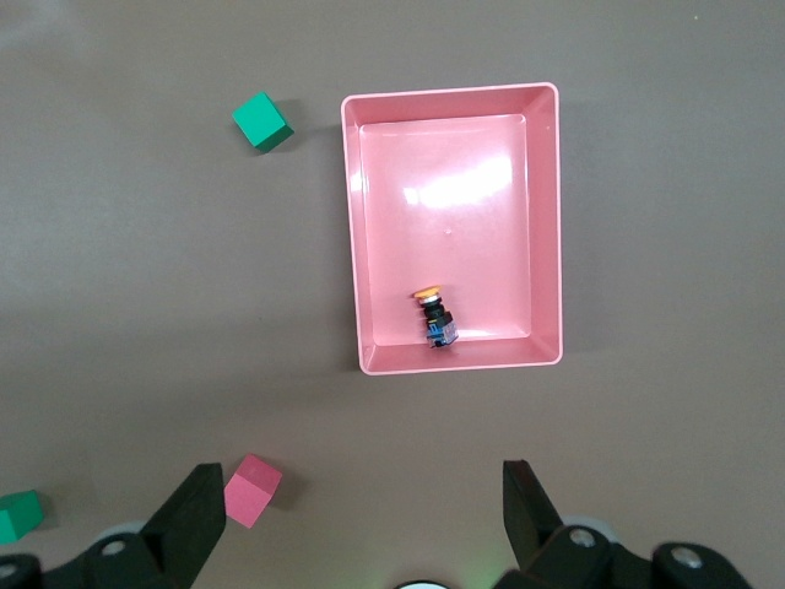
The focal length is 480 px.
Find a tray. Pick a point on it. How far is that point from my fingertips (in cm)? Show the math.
Where the fingertips would meet: pixel (363, 469), depth ~ 16.4 cm
Tray: pixel (454, 92), depth ~ 52.7 cm
Forward = object depth - fingertip depth = 52.7 - 16.4 = 36.3 cm
Right of the fingertips ~ 7.7 cm
Down from the fingertips ~ -28.7 cm
Total distance = sqrt(forward**2 + right**2 + down**2) = sqrt(36.3**2 + 7.7**2 + (-28.7)**2) = 46.9 cm
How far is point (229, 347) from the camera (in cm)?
67.1
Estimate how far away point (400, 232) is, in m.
0.641
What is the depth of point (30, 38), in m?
0.617
